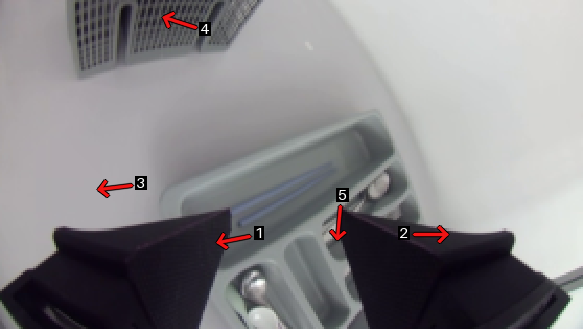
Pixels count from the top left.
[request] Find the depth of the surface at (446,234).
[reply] Roughly 2 in.
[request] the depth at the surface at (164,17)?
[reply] Roughly 7 in.
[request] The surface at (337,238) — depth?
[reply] Roughly 12 in.
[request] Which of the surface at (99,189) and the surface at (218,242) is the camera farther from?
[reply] The surface at (99,189).
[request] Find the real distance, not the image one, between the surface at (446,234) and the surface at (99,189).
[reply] Roughly 10 in.
